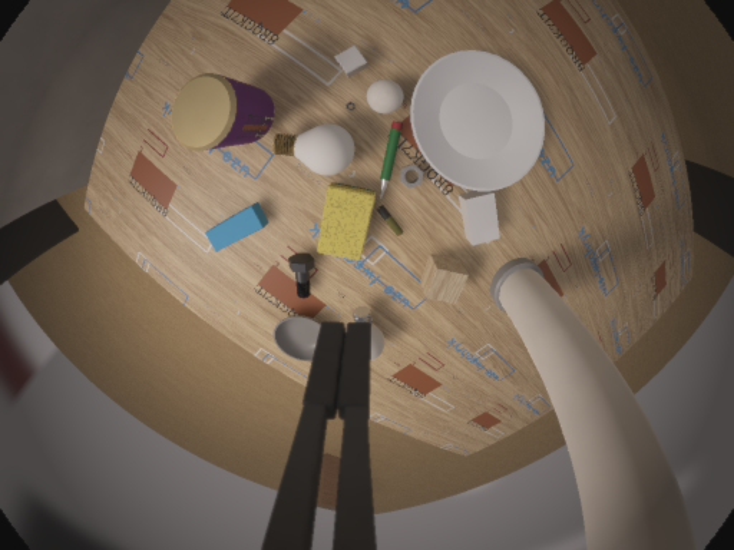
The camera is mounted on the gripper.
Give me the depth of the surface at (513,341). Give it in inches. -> Approximately 17.4 in.
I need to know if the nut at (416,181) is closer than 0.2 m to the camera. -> No
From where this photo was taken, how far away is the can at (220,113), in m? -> Close to 0.177 m.
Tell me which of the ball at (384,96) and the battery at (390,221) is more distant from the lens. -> I think the battery.
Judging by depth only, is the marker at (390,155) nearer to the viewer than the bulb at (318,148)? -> No
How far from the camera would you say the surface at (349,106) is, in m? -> Approximately 0.270 m.
